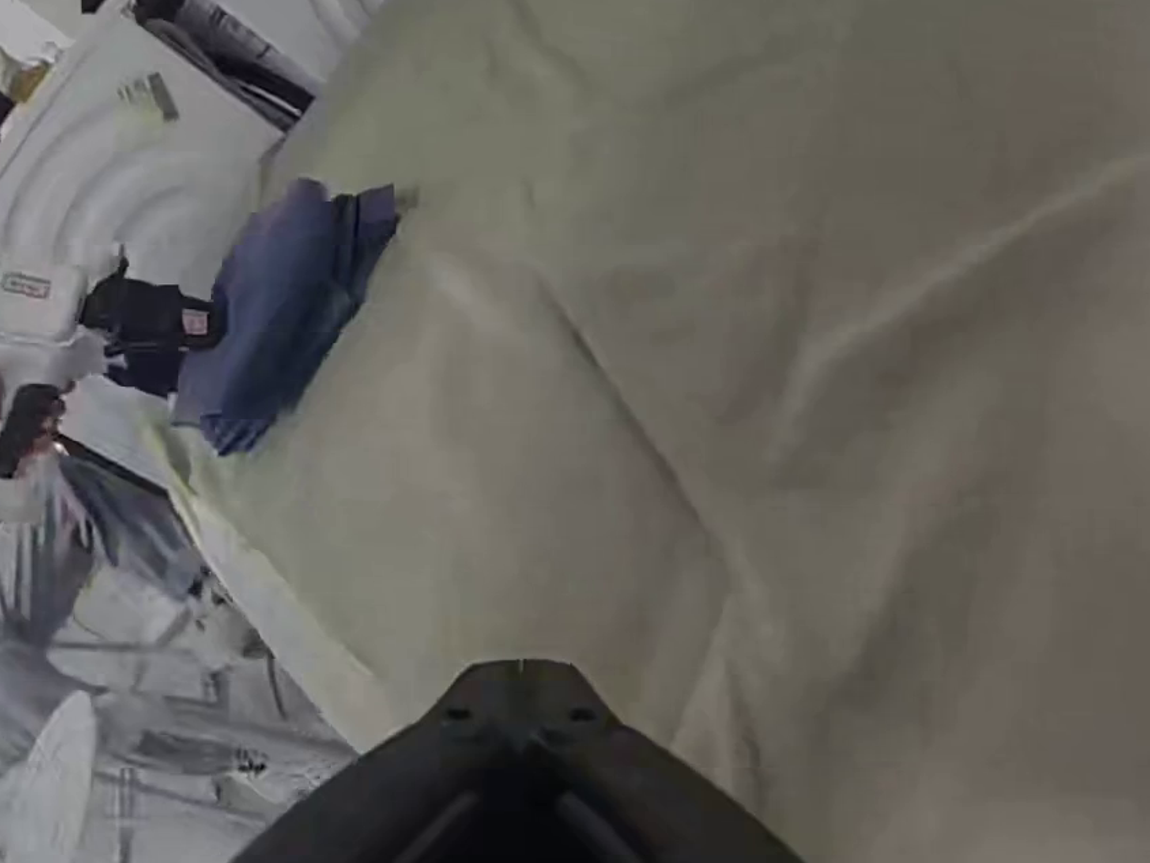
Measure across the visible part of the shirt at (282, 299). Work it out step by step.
True size ≈ 17.9 cm
Edges: (203, 438), (343, 195)
Size in the image = √((343 − 203)² + (438 − 195)²) = 280 px
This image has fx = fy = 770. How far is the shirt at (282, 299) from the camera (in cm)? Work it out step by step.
Distance = focal length × true size / size in the image = 770 × 17.9 / 280 = 49.2 cm
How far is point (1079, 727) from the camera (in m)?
0.108
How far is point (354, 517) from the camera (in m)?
0.341
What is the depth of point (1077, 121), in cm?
17.1
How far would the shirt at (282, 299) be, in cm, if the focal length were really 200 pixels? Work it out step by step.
Distance = focal length × true size / size in the image = 200 × 17.9 / 280 = 12.8 cm
